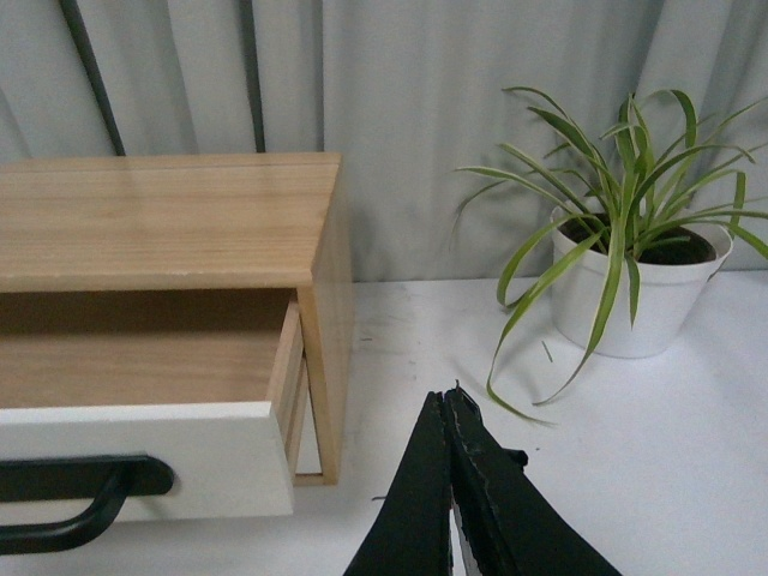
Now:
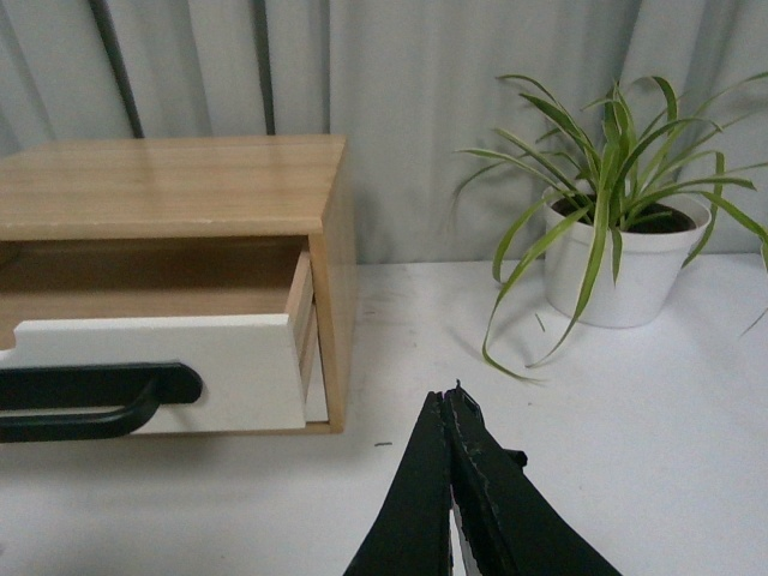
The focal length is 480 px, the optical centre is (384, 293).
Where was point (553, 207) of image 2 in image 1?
[562, 228]
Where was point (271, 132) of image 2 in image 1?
[261, 147]
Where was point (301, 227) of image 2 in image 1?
[289, 279]
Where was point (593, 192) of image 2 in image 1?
[604, 212]
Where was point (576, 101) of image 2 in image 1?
[588, 114]
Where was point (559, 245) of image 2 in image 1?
[569, 271]
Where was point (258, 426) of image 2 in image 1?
[240, 514]
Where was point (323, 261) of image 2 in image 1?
[313, 313]
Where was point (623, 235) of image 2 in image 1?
[640, 267]
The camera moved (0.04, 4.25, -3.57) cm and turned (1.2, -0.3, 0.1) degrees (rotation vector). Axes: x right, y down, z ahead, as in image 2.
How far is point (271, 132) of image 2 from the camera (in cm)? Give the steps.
Match in image 1: (261, 147)
Lens distortion: small
Corrected for the turn = (261, 147) rotated by (-1.2, 0.3, -0.1) degrees = (264, 158)
Parallax in y = 158 − 132 = 26 px
Pixels from centre = 158 − 293 = -135 px
Depth = (focal length × move down − pixels from centre × move ahead) / parallax = (480 × 4.25 − (-135) × (-3.57)) / 26 = (2040 − 481.95) / 26 = 1558.05 / 26 = 59.9 cm
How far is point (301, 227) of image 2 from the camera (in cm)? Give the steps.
Match in image 1: (289, 279)
Lens distortion: small
Corrected for the turn = (289, 279) rotated by (-1.2, 0.3, -0.1) degrees = (292, 289)
Parallax in y = 289 − 227 = 62 px
Pixels from centre = 289 − 293 = -4 px
Depth = (focal length × move down − pixels from centre × move ahead) / parallax = (480 × 4.25 − (-4) × (-3.57)) / 62 = (2040 − 14.28) / 62 = 2025.72 / 62 = 32.7 cm
